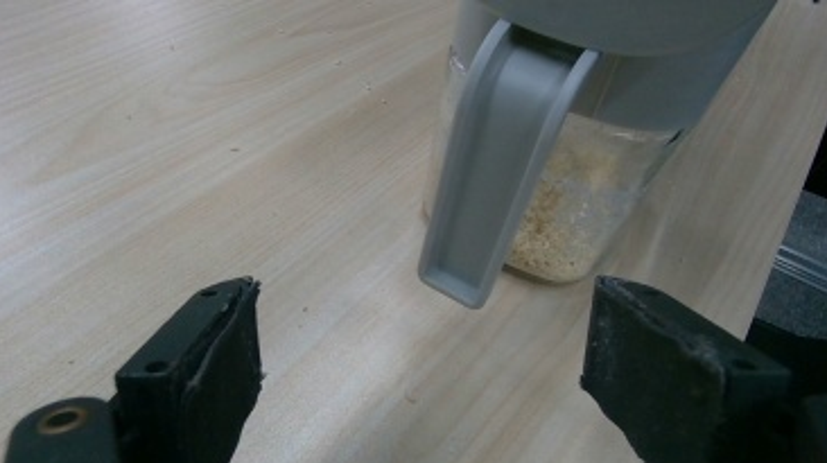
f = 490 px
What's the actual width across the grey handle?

~0.9 inches

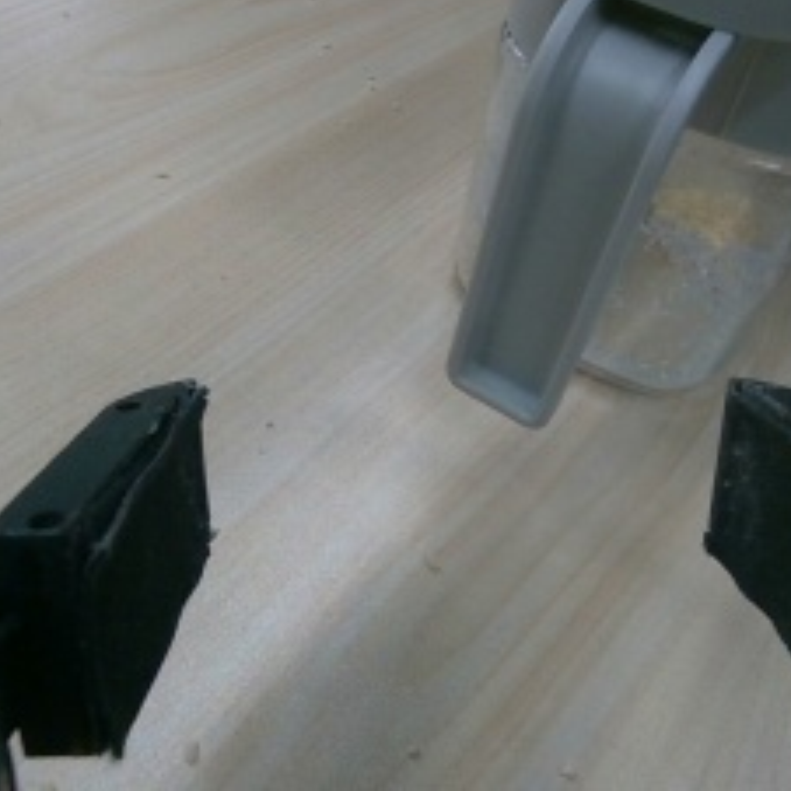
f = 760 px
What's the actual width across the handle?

~0.9 inches

